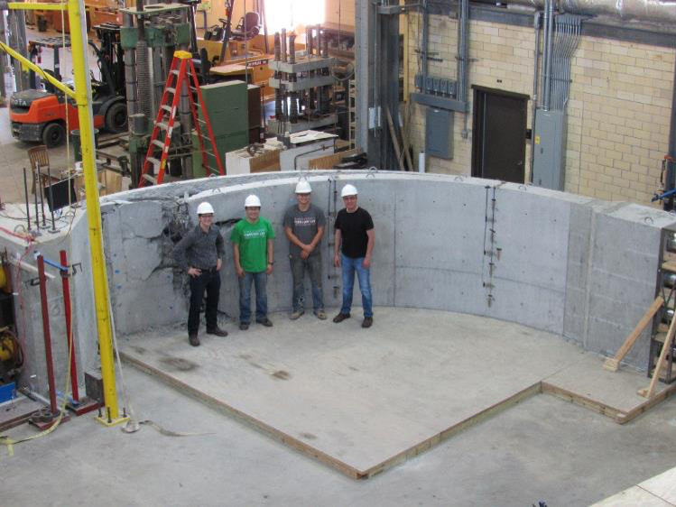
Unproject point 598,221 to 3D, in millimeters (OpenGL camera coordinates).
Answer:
(2861, 351, -12186)

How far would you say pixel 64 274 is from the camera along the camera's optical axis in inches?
425

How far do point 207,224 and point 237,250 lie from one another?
70 centimetres

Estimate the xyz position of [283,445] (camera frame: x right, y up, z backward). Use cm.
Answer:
(-52, -186, -1075)

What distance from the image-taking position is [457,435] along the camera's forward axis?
11.0m

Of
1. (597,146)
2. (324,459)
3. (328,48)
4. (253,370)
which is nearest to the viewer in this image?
(324,459)

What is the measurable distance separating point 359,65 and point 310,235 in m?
5.75

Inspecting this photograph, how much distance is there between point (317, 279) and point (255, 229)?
111cm

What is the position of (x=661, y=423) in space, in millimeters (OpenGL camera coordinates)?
(3254, -1713, -11186)

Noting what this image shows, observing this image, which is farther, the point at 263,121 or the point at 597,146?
the point at 263,121

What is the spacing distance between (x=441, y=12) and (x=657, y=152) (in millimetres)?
4335

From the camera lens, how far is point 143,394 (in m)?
11.8

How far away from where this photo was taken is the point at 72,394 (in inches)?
446

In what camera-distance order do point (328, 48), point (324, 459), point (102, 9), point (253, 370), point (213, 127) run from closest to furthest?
point (324, 459)
point (253, 370)
point (213, 127)
point (328, 48)
point (102, 9)

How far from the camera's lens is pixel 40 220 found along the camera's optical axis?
11.8 metres

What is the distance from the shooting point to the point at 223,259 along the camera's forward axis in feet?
43.5

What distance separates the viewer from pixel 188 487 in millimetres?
9961

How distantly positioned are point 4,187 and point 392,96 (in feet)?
24.2

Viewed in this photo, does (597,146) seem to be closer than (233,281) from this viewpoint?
No

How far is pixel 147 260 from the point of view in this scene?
13.0 m

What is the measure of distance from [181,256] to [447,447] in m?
3.77

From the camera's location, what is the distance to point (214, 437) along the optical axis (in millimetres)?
10883

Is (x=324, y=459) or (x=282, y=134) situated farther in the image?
(x=282, y=134)
